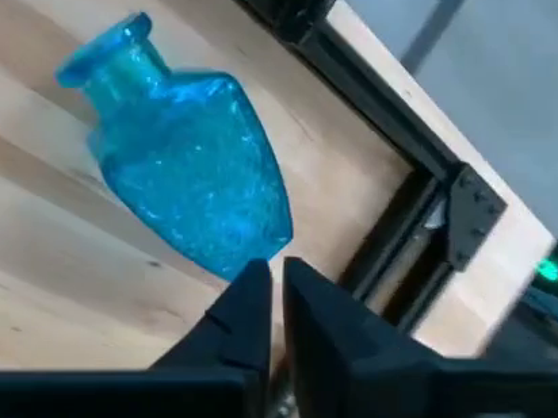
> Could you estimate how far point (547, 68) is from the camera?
165 cm.
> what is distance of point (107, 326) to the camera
25 cm.
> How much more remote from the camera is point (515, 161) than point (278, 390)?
140 cm.
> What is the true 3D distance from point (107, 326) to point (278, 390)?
13 cm.
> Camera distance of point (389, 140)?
30 cm.
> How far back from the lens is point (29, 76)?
19 cm.
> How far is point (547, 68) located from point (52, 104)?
185 cm.
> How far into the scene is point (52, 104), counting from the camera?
20 cm.
